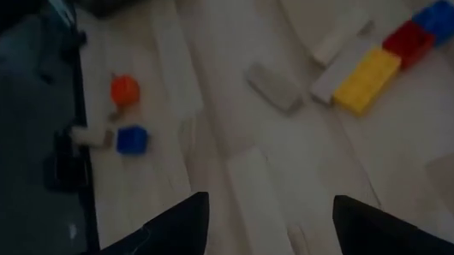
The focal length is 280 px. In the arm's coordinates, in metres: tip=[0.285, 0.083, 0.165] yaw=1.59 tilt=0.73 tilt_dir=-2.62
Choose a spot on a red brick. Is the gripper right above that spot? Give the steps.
Red brick: pixel (409, 40)
Spot straight below the gripper: (332, 220)
Offset right in the picture ≈ 0.085 m
Offset up in the picture ≈ 0.163 m
Picture right, in the arm's axes = (cos(yaw), sin(yaw)) = (cos(1.59), sin(1.59)) = (-0.019, 1.000)
Picture up, in the arm's axes = (-sin(yaw), cos(yaw)) = (-1.000, -0.019)
Move = offset right × picture right + offset up × picture up = 0.085 × (-0.019, 1.000) + 0.163 × (-1.000, -0.019) = (-0.165, 0.082) m
Goal = tip + move = (0.285, 0.083) + (-0.165, 0.082) = (0.120, 0.165) m
Length of the move = √((-0.165)² + 0.082²) = 0.184 m
Lined up (within 0.02 m)? 0.184 ≥ 0.02, so no
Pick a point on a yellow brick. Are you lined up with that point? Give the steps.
Yellow brick: pixel (366, 80)
Spot straight below the gripper: (332, 220)
Offset right in the picture ≈ 0.044 m
Offset up in the picture ≈ 0.131 m
Picture right, in the arm's axes = (cos(yaw), sin(yaw)) = (cos(1.59), sin(1.59)) = (-0.019, 1.000)
Picture up, in the arm's axes = (-sin(yaw), cos(yaw)) = (-1.000, -0.019)
Move = offset right × picture right + offset up × picture up = 0.044 × (-0.019, 1.000) + 0.131 × (-1.000, -0.019) = (-0.132, 0.042) m
Goal = tip + move = (0.285, 0.083) + (-0.132, 0.042) = (0.153, 0.125) m
Length of the move = √((-0.132)² + 0.042²) = 0.139 m
Lined up (within 0.02 m)? 0.139 ≥ 0.02, so no
